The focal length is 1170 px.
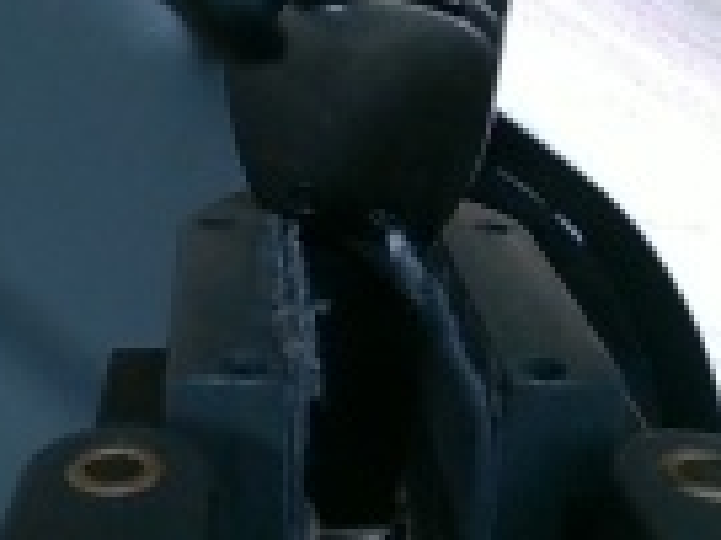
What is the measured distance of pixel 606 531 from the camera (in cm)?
7.6

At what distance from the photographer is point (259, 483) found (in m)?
0.08

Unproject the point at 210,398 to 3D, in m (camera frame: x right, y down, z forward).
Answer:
(-0.010, 0.009, 0.078)

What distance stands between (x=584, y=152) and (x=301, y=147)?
188 millimetres

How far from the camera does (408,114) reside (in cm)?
9.4

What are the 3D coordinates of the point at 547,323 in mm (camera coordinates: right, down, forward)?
(13, 4, 87)

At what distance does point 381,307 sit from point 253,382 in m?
0.02

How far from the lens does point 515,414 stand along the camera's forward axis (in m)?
0.08

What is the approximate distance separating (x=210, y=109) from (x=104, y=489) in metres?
0.20

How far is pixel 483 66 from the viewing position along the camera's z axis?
0.302 ft

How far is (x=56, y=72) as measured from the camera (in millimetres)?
254

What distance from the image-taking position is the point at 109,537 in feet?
0.22

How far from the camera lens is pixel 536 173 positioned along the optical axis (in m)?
0.26

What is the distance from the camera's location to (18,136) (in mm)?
252

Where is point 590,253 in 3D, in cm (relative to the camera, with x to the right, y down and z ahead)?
(5.1, -0.4, 26.7)
